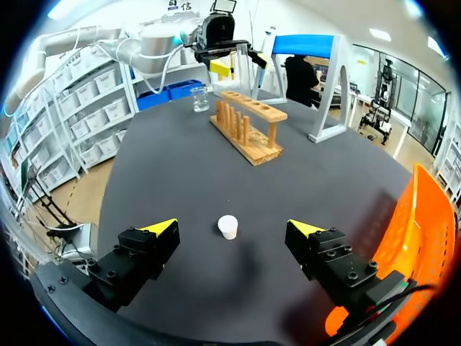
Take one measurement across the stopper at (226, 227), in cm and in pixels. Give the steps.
True size ≈ 2.0 cm
Opposite edges: (218, 227), (237, 227)
Size in the image = 237 - 218 = 19 px
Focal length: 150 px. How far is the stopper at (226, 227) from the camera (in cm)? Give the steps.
Distance from the camera = focal length * true size / size in the image = 150 * 2.0 / 19 = 15.8 cm
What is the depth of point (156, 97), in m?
1.498
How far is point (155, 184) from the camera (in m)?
0.245
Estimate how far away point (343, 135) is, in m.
0.339
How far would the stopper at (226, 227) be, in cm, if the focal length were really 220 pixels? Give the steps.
Distance from the camera = focal length * true size / size in the image = 220 * 2.0 / 19 = 23.2 cm
